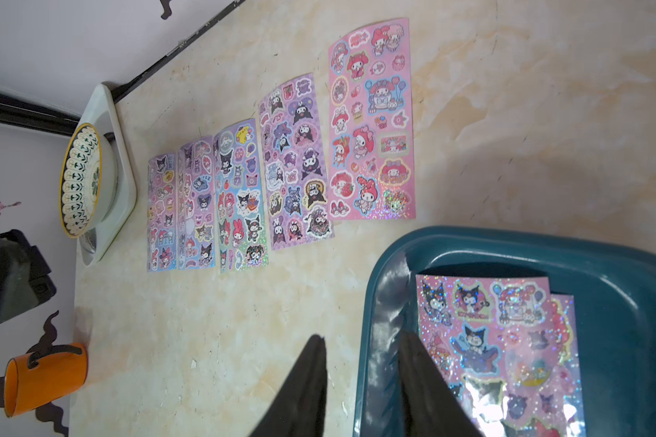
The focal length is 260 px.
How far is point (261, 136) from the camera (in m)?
0.316
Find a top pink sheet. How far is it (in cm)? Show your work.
Pixel: (372, 191)
Edge pixels: (365, 26), (372, 218)
Span in pixels = sqrt((372 - 365)**2 + (218 - 26)**2) = 192 px
Physical span ~ 17.2 cm
Distance from the camera = focal length * physical span / span in pixels = 260 * 17.2 / 192 = 23.3 cm
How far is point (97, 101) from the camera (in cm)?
54.5
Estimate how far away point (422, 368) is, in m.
0.075
